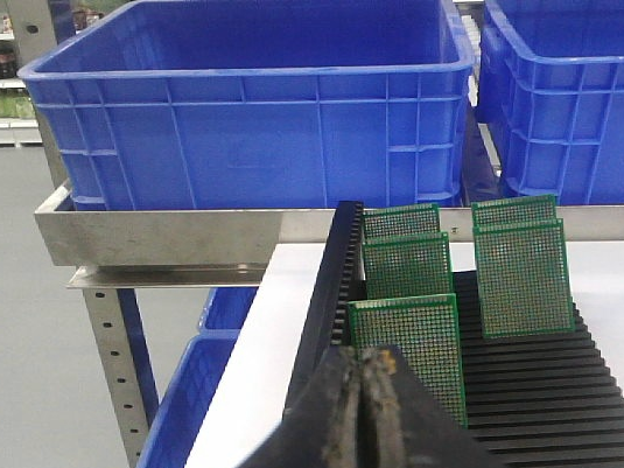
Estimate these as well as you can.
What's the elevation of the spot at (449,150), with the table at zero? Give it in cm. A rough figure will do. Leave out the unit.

10

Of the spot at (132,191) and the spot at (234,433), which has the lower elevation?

spot at (234,433)

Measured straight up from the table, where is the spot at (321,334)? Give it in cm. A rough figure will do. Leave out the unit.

9

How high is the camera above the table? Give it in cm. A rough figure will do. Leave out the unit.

26

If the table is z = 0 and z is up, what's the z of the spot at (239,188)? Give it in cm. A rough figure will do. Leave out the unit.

6

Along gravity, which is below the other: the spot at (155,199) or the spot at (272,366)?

spot at (272,366)

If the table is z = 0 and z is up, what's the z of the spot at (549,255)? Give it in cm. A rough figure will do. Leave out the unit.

8

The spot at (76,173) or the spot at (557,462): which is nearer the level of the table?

spot at (557,462)

